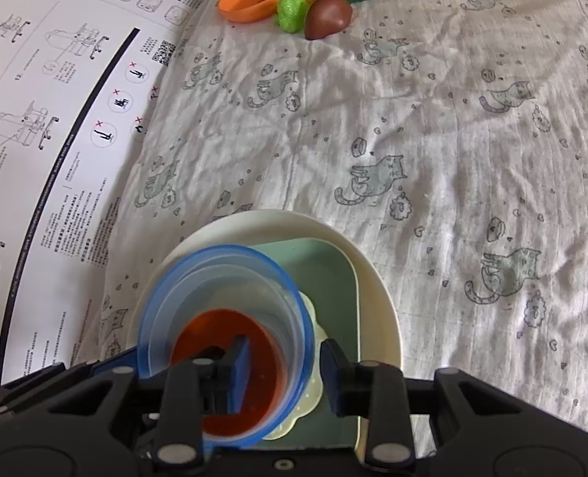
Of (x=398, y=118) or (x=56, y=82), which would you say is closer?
(x=398, y=118)

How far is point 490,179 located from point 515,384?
12.1cm

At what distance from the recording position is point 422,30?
258 millimetres

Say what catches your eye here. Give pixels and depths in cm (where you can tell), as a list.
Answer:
- orange dish (269, 392): 14.2 cm
- cream flower-shaped plate (311, 396)
- white round plate (377, 298): 18.1 cm
- green square plate (333, 274): 19.9 cm

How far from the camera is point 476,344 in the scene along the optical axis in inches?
6.77

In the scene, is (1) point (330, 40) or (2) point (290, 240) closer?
(2) point (290, 240)

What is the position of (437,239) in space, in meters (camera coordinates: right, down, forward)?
(0.083, 0.000, 0.200)

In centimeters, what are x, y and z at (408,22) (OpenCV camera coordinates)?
(10.0, -18.9, 26.6)

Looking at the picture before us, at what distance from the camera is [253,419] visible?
13.7 cm

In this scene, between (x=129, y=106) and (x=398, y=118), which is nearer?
(x=398, y=118)

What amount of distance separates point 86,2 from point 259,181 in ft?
1.337

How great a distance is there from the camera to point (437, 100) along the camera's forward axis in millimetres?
232

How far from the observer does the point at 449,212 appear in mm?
203

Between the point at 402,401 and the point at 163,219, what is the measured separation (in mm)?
262

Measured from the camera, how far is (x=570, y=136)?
0.186 m

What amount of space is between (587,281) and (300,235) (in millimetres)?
175

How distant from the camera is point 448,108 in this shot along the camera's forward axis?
0.737 ft

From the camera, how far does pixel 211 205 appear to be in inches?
10.86
